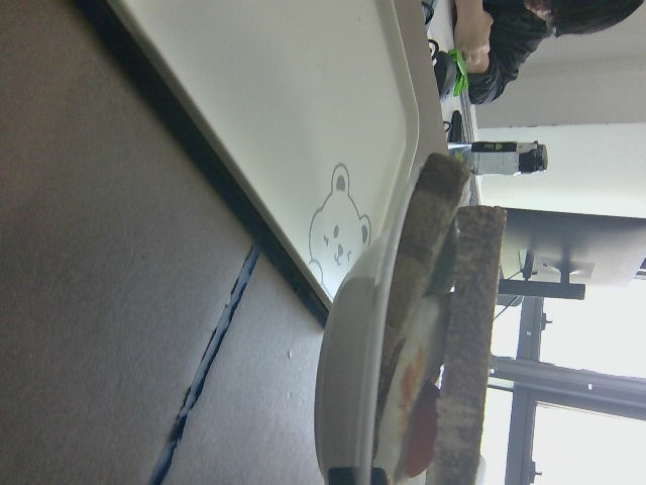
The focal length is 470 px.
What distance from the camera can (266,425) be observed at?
0.291m

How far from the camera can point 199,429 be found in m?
0.233

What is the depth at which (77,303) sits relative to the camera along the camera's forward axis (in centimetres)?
16.9

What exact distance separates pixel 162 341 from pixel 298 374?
0.138 meters

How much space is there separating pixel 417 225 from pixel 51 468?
15.9 cm

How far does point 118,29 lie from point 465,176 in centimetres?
14.7

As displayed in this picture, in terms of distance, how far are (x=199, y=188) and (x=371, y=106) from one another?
0.784 feet

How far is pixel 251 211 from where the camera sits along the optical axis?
263 mm

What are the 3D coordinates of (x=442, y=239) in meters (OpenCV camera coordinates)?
(0.047, -0.002, 0.183)

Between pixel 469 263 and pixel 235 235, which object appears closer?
pixel 469 263

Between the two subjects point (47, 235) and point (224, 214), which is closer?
point (47, 235)

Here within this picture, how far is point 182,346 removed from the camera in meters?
0.218

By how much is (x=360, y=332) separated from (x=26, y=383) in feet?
0.370

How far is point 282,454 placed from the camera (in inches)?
12.19

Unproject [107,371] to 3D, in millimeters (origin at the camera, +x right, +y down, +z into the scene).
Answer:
(-84, 49, 182)

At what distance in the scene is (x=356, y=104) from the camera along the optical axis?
0.388m

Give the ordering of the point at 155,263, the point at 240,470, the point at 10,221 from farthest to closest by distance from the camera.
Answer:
the point at 240,470 → the point at 155,263 → the point at 10,221

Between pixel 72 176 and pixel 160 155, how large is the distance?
43 mm

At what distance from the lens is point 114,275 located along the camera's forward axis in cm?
18.3

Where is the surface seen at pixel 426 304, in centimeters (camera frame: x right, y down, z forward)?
(3.9, 2.3, 17.7)

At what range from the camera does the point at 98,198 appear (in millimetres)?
175

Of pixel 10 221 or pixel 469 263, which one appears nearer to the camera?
pixel 10 221

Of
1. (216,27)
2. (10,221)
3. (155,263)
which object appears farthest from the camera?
(216,27)
